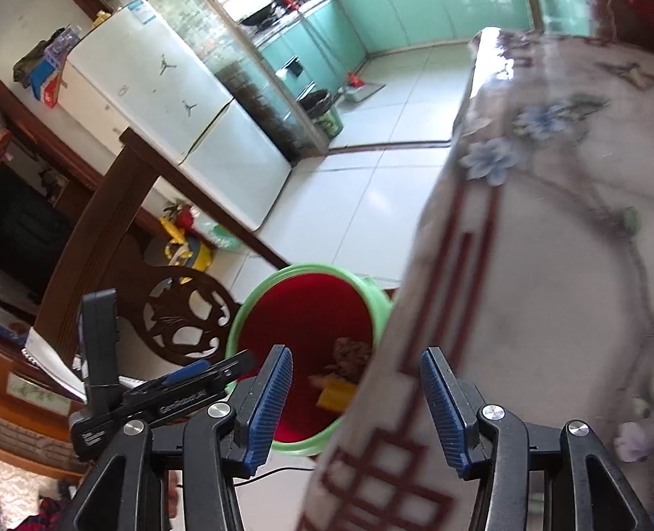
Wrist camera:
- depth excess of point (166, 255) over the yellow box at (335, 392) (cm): 129.7
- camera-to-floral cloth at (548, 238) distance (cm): 18.8
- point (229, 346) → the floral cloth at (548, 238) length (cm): 41.0
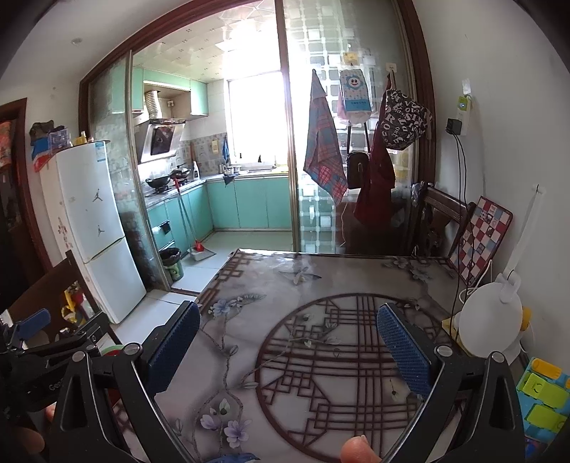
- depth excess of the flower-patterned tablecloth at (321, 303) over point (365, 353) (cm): 15.6
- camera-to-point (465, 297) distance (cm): 44.6
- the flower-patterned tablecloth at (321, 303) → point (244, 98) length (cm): 320.2
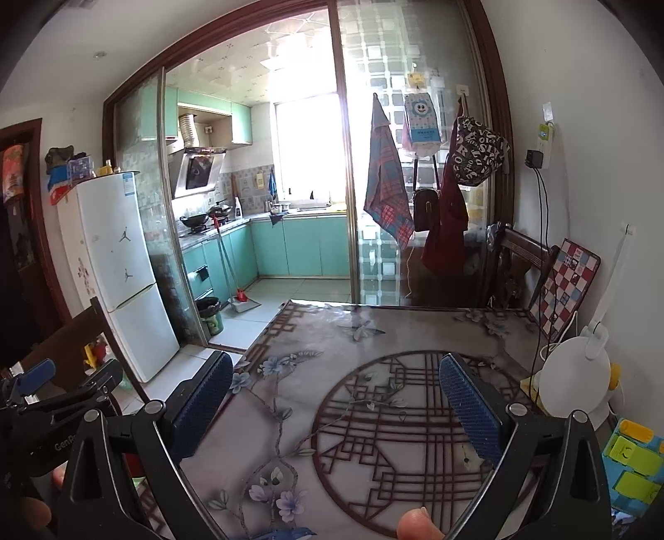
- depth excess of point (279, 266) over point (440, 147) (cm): 205.8
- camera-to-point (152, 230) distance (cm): 156.7
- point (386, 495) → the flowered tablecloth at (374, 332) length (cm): 42.9
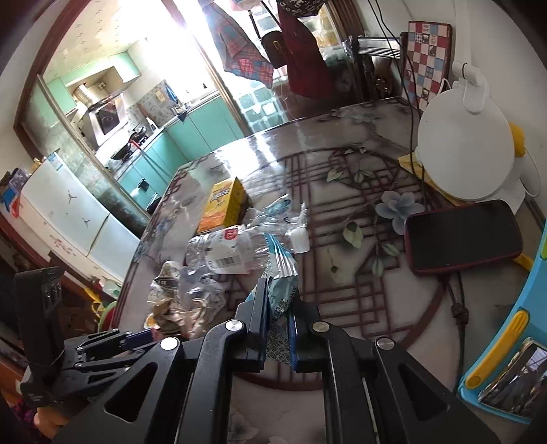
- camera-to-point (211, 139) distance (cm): 253.1
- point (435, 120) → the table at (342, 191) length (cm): 19.4
